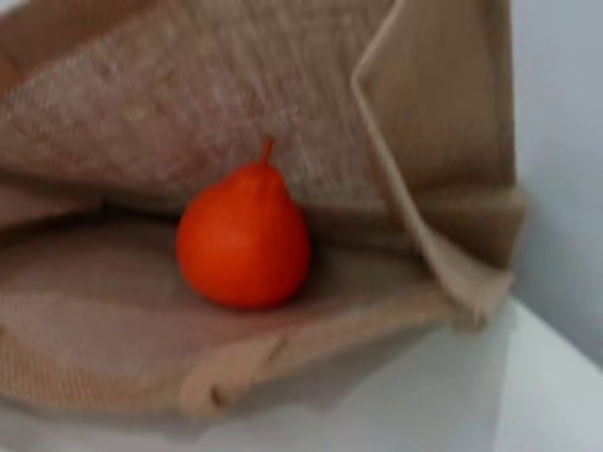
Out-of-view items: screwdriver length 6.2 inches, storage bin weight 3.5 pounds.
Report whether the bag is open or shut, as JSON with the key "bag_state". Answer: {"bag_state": "open"}
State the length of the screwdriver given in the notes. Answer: 6.2 inches
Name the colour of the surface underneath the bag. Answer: The surface is white.
Say which is nearer to the lens: pixel column 222, row 252 or pixel column 317, row 21. Answer: pixel column 317, row 21
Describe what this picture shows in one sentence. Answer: A reddish-orange, pear-shaped fruit with a stem sits inside an open brown fabric bag on a white surface.
